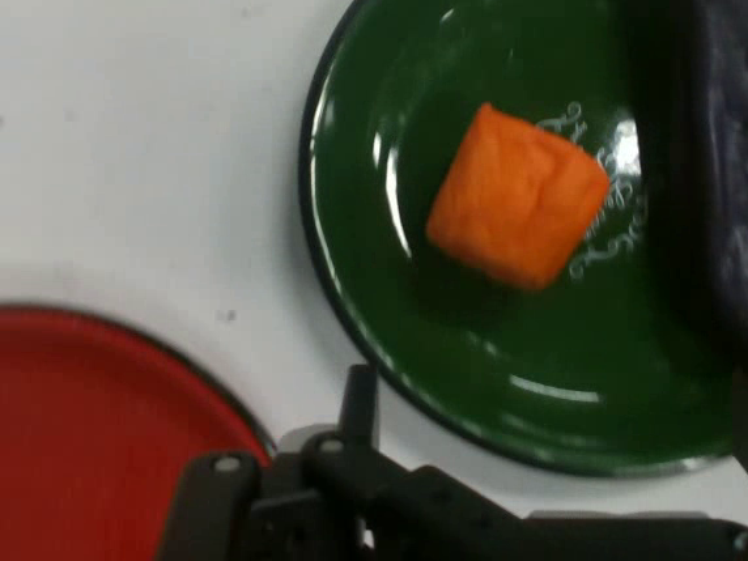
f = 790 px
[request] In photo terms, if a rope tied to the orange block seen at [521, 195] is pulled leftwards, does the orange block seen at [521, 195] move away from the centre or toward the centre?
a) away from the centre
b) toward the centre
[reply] b)
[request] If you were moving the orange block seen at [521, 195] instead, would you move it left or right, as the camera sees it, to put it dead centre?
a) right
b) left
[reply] b)
